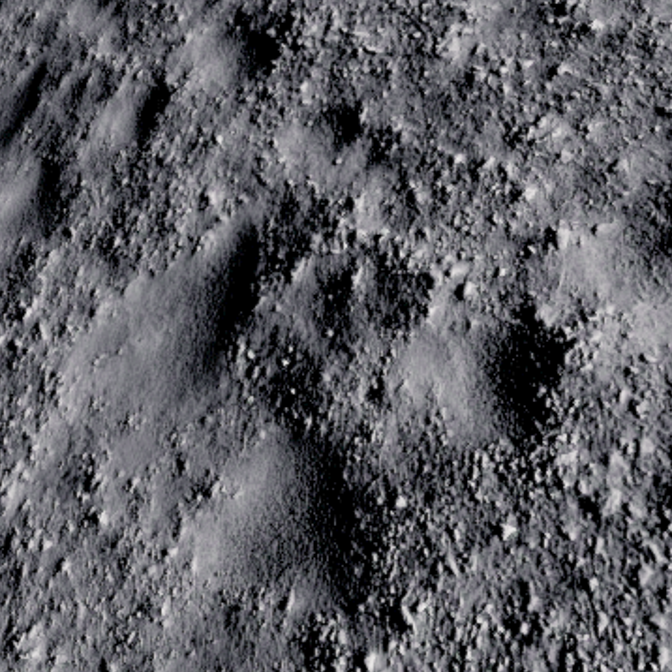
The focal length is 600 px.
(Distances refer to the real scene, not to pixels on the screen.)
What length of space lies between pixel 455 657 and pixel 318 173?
10.2 ft

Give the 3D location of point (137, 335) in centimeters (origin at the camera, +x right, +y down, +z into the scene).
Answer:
(-134, 3, 413)

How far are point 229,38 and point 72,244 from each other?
2173 millimetres

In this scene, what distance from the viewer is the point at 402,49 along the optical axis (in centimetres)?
452

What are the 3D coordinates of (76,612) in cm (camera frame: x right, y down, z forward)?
(-146, 156, 315)

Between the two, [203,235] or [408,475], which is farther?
[203,235]

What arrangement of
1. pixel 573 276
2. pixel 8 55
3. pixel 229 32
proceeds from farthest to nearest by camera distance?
pixel 8 55 → pixel 229 32 → pixel 573 276

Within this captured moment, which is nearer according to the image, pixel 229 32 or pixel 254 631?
pixel 254 631

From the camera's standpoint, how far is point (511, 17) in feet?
13.9

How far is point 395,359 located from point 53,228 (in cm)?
347

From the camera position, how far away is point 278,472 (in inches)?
123

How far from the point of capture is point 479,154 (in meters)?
3.75

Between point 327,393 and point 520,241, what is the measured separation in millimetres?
1300

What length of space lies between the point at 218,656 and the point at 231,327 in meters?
1.94

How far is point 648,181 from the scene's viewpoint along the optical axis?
10.5 ft

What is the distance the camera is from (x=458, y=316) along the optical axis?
10.5 feet

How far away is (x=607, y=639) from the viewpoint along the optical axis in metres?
2.14

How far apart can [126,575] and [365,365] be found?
176 cm

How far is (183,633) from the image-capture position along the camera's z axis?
9.28ft

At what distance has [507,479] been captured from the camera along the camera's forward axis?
2635mm

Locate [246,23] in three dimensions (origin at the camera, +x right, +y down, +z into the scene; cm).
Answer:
(-74, -251, 550)

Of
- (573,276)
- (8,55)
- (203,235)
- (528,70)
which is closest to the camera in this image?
(573,276)

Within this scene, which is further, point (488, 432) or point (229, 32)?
point (229, 32)
